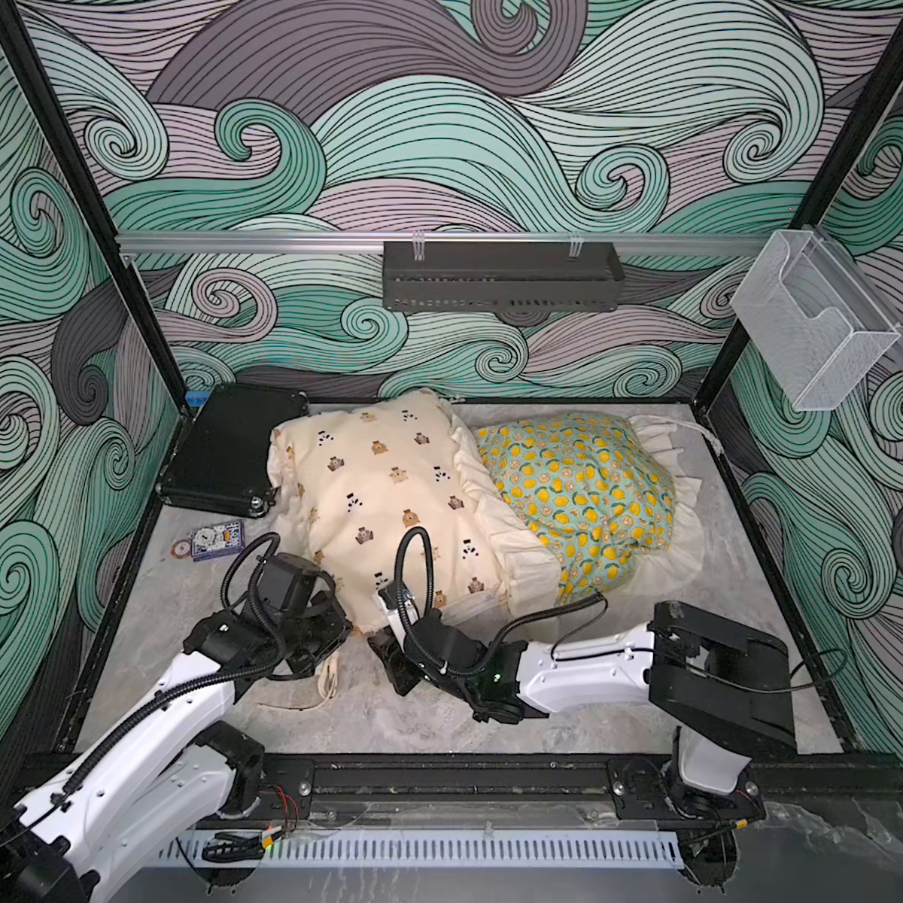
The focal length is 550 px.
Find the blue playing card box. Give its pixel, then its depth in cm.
(219, 539), 98.9 cm
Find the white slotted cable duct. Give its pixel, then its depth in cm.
(561, 851), 70.9 cm
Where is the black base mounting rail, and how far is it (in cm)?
(352, 788), 76.2 cm
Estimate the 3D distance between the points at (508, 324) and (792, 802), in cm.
89.2
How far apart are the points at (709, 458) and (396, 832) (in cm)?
89.4
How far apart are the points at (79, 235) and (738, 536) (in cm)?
127.9
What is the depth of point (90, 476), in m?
0.94
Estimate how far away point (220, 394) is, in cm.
117.5
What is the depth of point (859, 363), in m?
0.77
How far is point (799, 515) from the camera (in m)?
0.98
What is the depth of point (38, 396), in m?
0.82
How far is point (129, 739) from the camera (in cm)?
47.0
